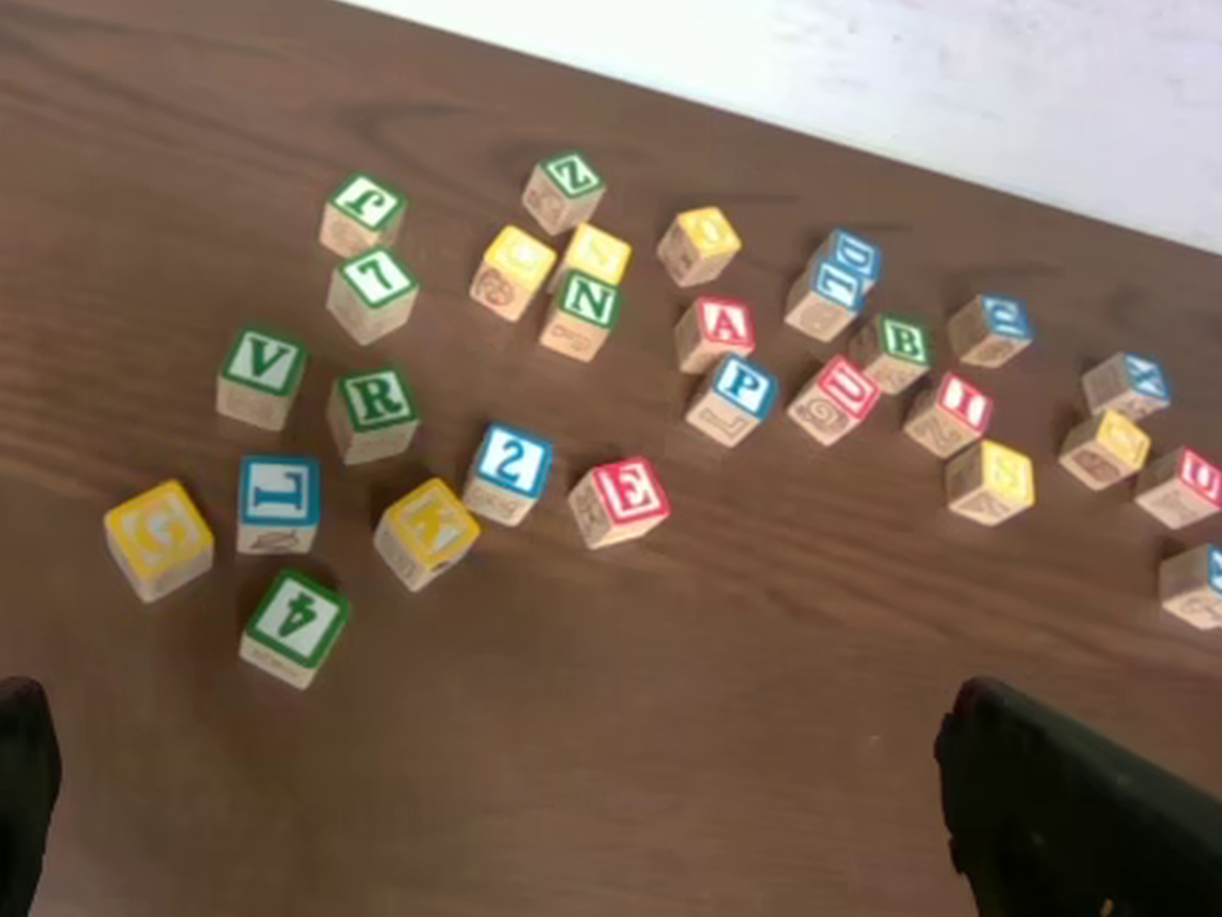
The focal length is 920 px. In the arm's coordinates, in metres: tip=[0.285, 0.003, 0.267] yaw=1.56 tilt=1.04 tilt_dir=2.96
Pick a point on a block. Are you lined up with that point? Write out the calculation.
Block: pixel (159, 539)
Going straight down, the gripper lands at: (260, 905)
Gap right in the picture ~ -0.056 m
Gap up in the picture ~ 0.117 m
Picture right, in the arm's axes = (cos(yaw), sin(yaw)) = (cos(1.56), sin(1.56)) = (0.011, 1.000)
Picture up, in the arm's axes = (-sin(yaw), cos(yaw)) = (-1.000, 0.011)
Move = gap right * picture right + gap up * picture up = -0.056 * (0.011, 1.000) + 0.117 * (-1.000, 0.011) = (-0.118, -0.055) m
Target = tip + move = (0.285, 0.003) + (-0.118, -0.055) = (0.167, -0.052) m
Distance to move = sqrt((-0.118)**2 + (-0.055)**2) = 0.130 m
Lined up (within 0.02 m)? 0.130 >= 0.02, so no
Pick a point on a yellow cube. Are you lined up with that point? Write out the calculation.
Yellow cube: pixel (431, 525)
Going straight down, the gripper lands at: (260, 905)
Gap right in the picture ~ 0.047 m
Gap up in the picture ~ 0.138 m
Picture right, in the arm's axes = (cos(yaw), sin(yaw)) = (cos(1.56), sin(1.56)) = (0.011, 1.000)
Picture up, in the arm's axes = (-sin(yaw), cos(yaw)) = (-1.000, 0.011)
Move = gap right * picture right + gap up * picture up = 0.047 * (0.011, 1.000) + 0.138 * (-1.000, 0.011) = (-0.137, 0.049) m
Target = tip + move = (0.285, 0.003) + (-0.137, 0.049) = (0.148, 0.052) m
Distance to move = sqrt((-0.137)**2 + 0.049**2) = 0.145 m
Lined up (within 0.02 m)? 0.145 >= 0.02, so no
